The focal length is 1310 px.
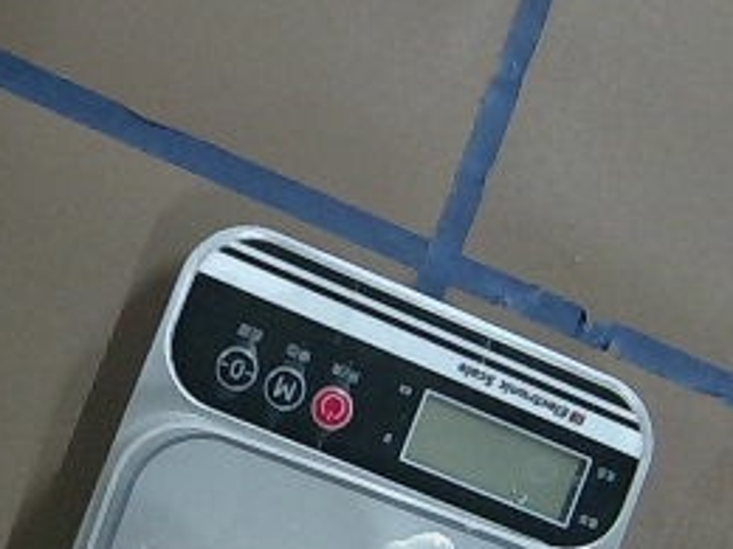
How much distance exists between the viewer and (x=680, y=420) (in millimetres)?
417

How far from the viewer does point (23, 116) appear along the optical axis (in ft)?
1.180

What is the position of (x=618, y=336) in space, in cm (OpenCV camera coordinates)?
(7.6, 1.9, 41.2)

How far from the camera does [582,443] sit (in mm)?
385

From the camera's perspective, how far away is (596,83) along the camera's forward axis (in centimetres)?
41.1

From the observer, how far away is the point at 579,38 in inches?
16.15

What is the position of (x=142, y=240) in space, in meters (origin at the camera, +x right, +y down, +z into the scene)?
(-0.063, -0.010, 0.369)

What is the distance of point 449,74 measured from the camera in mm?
398

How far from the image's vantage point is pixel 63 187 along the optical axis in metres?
0.362

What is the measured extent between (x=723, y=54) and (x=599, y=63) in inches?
1.60

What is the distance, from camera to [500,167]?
402 millimetres

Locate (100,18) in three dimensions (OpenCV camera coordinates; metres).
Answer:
(-0.075, -0.072, 0.367)

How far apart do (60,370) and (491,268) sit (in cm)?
13.2

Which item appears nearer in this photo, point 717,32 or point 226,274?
point 226,274

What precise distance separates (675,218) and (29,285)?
197 millimetres

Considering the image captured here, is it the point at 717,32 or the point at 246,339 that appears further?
the point at 717,32

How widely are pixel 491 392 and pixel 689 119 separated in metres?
0.110

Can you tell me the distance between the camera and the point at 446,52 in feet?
1.305

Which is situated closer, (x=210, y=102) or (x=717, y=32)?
(x=210, y=102)

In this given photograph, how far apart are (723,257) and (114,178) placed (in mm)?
189
